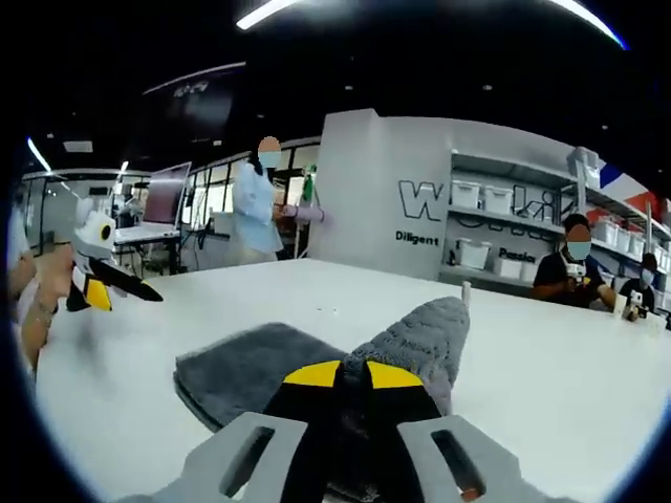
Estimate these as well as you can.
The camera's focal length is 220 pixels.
- pixel (500, 267) distance from viewpoint: 1.77 m.
- sensor-to-pixel (371, 366) distance: 0.10 m.
- Distance (pixel (417, 184), pixel (328, 118)): 1.57 m.
- viewer distance to pixel (328, 118): 2.67 m.
- Euclidean pixel (421, 248)–pixel (500, 267): 0.99 m.
- pixel (421, 248) camera distance: 2.54 m.
- real distance pixel (291, 216) to pixel (324, 379): 2.31 m.
